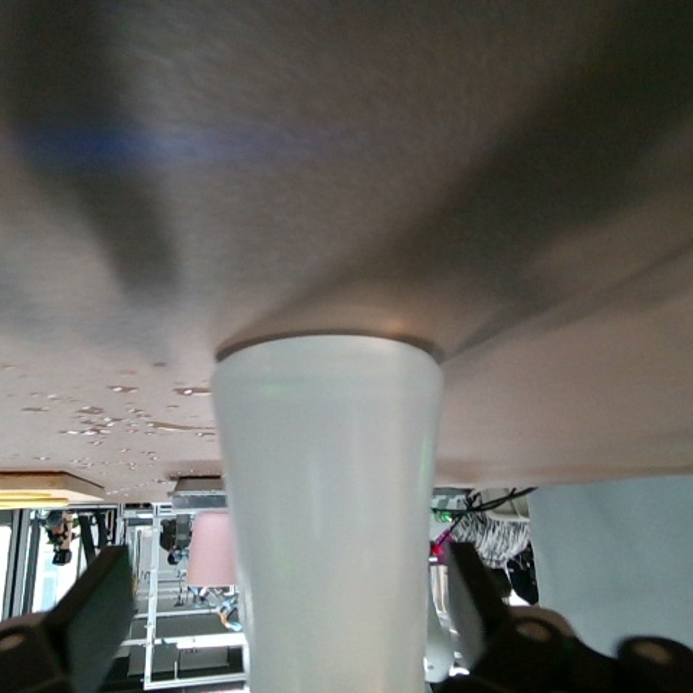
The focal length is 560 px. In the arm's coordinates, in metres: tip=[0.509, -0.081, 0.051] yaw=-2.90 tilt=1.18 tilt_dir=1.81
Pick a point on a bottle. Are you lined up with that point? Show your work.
Bottle: pixel (325, 491)
Going straight down, the gripper lands at: (292, 368)
Error right in the image ≈ 0.011 m
Error up in the image ≈ 0.026 m (as if seen from straight overhead; perspective puts the point's pixel below the landing spot)
Image right, in the arm's axes = (cos(yaw), sin(yaw)) = (cos(-2.90), sin(-2.90)) = (-0.971, -0.239)
Image up, in the arm's axes = (-sin(yaw), cos(yaw)) = (0.239, -0.971)
Move = error right · image right + error up · image up = 0.011 · (-0.971, -0.239) + 0.026 · (0.239, -0.971) = (-0.004, -0.028) m
Target = tip + move = (0.509, -0.081) + (-0.004, -0.028) = (0.505, -0.109) m
Distance to move = √((-0.004)² + (-0.028)²) = 0.028 m
Lined up (within 0.02 m)? 0.028 ≥ 0.02, so no
